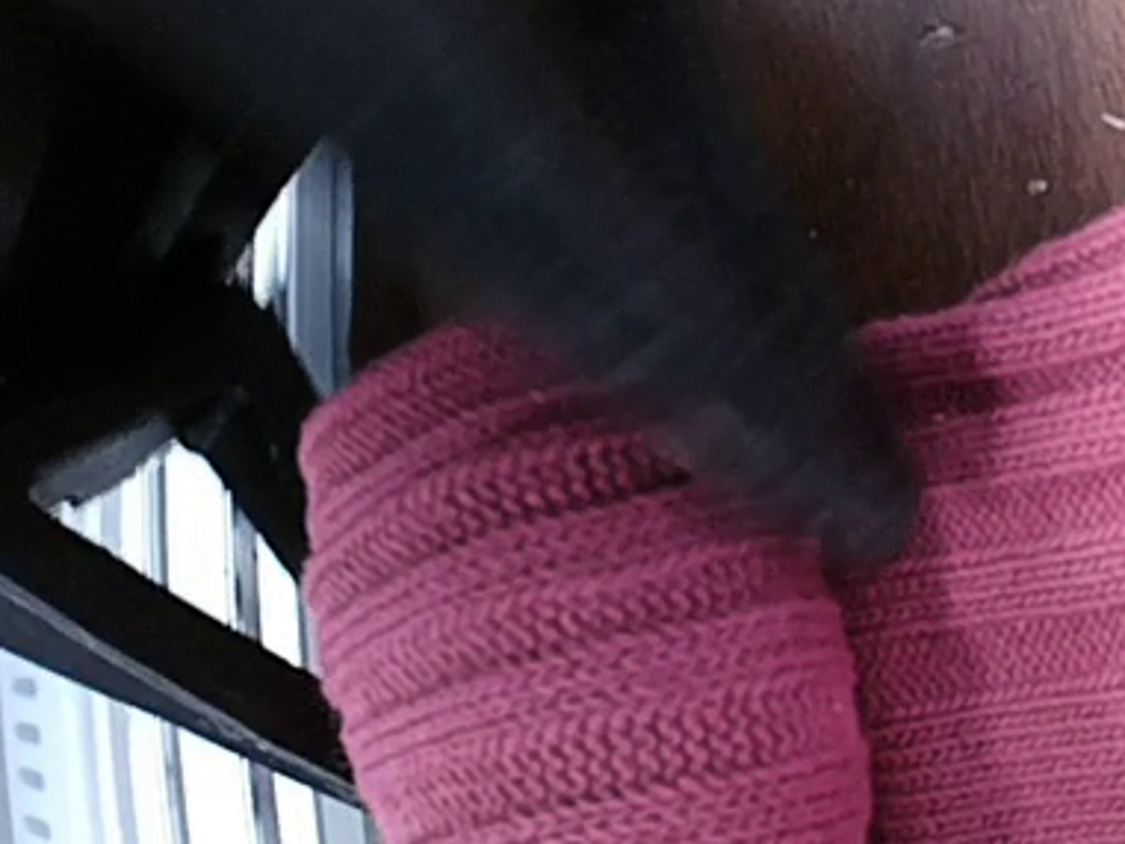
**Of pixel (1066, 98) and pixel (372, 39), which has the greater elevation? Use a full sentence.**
The one that's higher is pixel (372, 39).

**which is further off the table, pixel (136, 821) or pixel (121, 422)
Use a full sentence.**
The one that's higher is pixel (121, 422).

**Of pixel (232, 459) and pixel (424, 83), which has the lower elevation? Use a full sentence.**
Of pixel (232, 459) and pixel (424, 83), pixel (232, 459) is lower.

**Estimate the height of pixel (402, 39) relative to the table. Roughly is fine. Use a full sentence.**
Pixel (402, 39) is 6 centimetres above the table.

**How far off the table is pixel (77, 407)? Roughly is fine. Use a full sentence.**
Pixel (77, 407) is 4 centimetres above the table.

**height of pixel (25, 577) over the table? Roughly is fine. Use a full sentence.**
Pixel (25, 577) is 5 centimetres above the table.

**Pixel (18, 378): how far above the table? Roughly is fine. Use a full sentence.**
Relative to the table, the height of pixel (18, 378) is 5 centimetres.

